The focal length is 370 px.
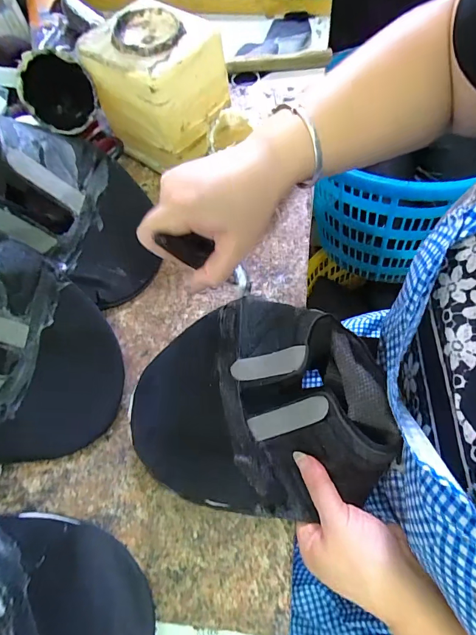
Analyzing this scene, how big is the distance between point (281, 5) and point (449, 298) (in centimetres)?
64.6

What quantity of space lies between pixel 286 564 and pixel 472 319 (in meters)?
0.224

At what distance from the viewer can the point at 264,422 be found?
1.018 ft

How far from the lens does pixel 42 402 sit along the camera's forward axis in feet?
1.090

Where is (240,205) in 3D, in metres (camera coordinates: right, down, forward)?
(0.002, -0.078, 0.261)

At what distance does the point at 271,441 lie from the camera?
0.305 m

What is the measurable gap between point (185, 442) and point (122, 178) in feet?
0.929

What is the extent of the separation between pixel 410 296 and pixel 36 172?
1.154 feet

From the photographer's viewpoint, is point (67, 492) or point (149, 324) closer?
point (67, 492)

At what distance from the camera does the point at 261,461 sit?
11.71 inches

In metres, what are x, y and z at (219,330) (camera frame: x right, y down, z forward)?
(-0.017, 0.012, 0.339)

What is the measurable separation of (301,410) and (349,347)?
0.067 metres

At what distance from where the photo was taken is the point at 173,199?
25.3 cm

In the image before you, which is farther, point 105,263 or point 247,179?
point 105,263

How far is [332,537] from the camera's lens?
0.823 feet

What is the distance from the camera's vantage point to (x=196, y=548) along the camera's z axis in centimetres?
28.4

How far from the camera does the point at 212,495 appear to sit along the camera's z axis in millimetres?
288

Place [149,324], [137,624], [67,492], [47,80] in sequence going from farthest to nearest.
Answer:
[47,80]
[149,324]
[67,492]
[137,624]

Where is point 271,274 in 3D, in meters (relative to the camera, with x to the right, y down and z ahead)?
(0.035, -0.044, 0.383)

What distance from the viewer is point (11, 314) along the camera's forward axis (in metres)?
0.330

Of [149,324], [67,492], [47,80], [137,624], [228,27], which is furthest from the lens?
[228,27]

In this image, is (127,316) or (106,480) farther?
(127,316)

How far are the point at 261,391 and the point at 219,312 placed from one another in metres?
0.083
